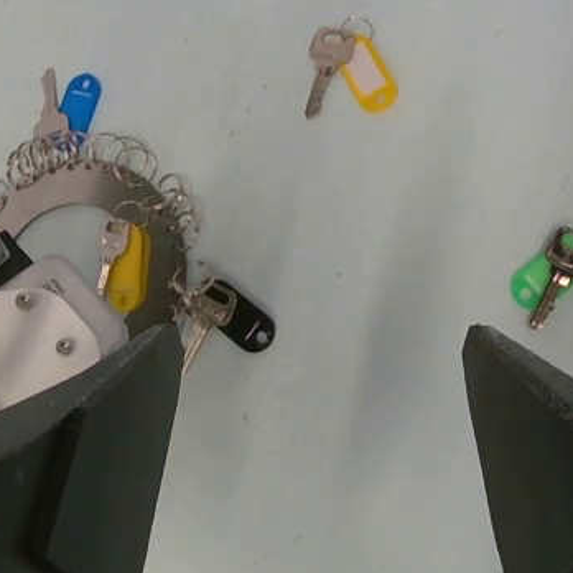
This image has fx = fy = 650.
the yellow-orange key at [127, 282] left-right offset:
10.8 centimetres left
